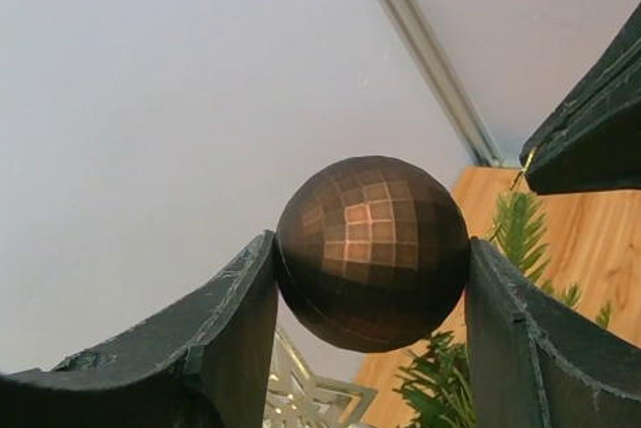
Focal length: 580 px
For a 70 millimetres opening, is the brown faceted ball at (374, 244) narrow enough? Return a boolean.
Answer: true
